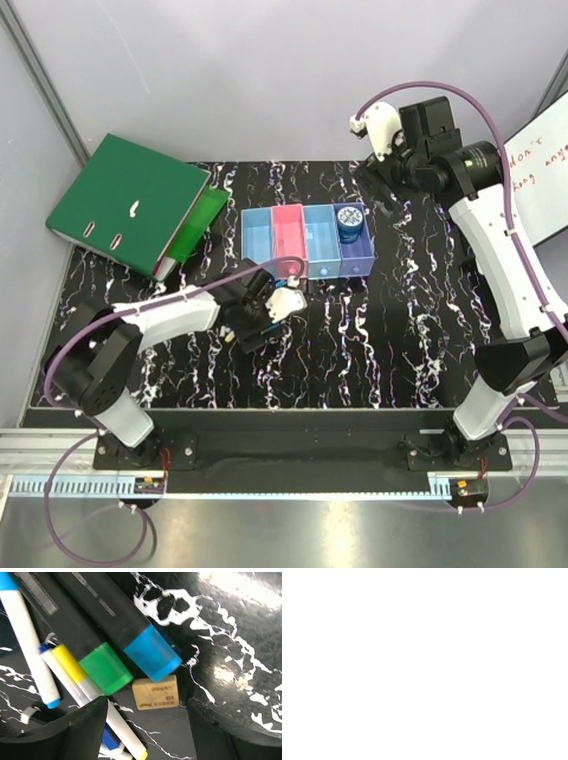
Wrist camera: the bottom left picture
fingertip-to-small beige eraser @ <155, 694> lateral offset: Right by 0.006 metres
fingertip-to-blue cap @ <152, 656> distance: 0.040 metres
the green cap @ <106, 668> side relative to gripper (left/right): Left
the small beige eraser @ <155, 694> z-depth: 0.141 metres
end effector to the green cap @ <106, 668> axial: 0.009 metres
